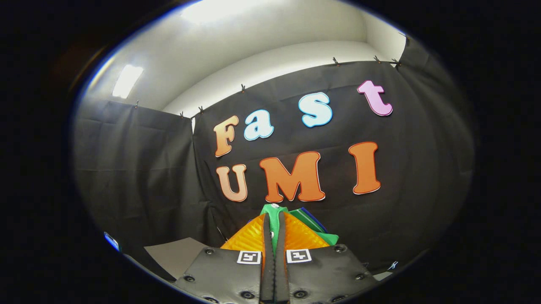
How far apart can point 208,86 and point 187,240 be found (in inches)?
76.98

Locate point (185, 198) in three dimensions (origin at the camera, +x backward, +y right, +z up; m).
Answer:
(-1.005, -0.786, -0.412)

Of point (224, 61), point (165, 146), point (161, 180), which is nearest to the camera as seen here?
point (161, 180)

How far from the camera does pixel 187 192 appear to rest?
1.036 metres

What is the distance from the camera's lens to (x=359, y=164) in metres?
0.639

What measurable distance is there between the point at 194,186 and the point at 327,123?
4.083 ft

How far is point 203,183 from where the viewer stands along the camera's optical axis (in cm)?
118.6

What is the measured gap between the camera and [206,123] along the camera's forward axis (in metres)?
1.256

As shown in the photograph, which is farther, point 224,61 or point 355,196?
point 224,61

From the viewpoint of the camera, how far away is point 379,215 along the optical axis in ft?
1.788

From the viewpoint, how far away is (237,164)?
1006 millimetres

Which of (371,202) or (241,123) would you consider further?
(241,123)

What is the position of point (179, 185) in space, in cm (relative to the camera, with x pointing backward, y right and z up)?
(-100.5, -83.7, -27.8)

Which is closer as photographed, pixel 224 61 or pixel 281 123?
pixel 281 123

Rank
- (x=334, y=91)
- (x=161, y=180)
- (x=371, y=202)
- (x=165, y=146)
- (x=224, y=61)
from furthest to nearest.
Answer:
(x=224, y=61)
(x=165, y=146)
(x=161, y=180)
(x=334, y=91)
(x=371, y=202)

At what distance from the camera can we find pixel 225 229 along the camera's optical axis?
110.2cm

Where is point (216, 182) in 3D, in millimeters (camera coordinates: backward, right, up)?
(-1116, -498, -242)

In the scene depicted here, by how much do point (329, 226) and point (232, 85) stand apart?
1.674 metres

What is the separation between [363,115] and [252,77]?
3.581 feet

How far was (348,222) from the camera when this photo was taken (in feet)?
2.049

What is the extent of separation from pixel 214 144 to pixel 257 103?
550mm

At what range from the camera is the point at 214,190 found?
115.0cm

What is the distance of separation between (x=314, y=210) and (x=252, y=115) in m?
0.872
